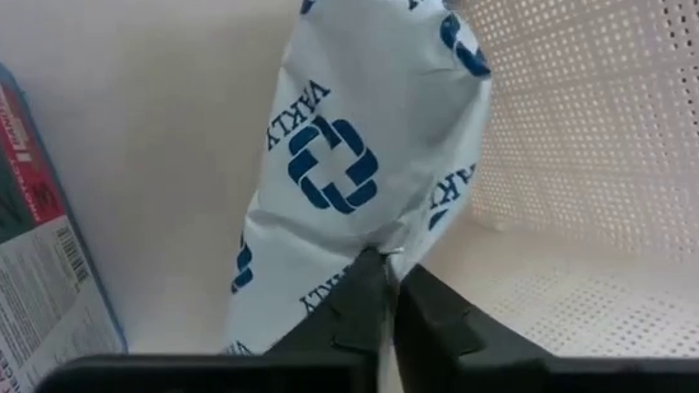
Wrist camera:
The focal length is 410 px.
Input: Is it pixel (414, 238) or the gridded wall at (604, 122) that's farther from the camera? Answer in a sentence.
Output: When pixel (414, 238) and the gridded wall at (604, 122) are compared by camera distance, the farther is the gridded wall at (604, 122).
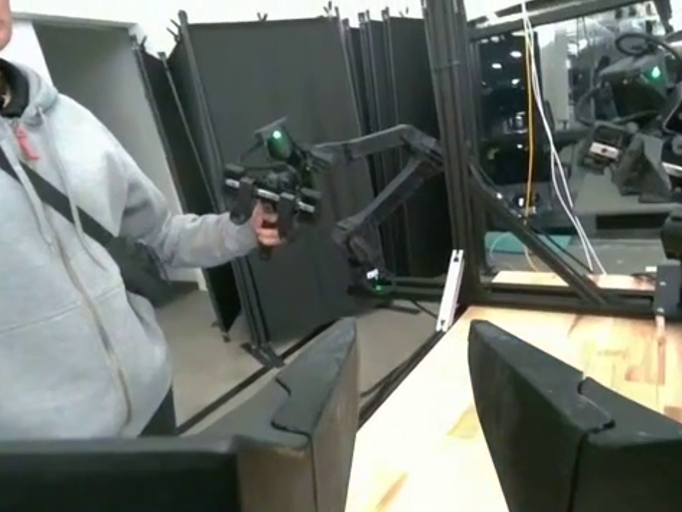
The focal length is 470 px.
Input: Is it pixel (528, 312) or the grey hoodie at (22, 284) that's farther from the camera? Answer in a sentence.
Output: When pixel (528, 312) and the grey hoodie at (22, 284) are compared by camera distance, the farther is pixel (528, 312).
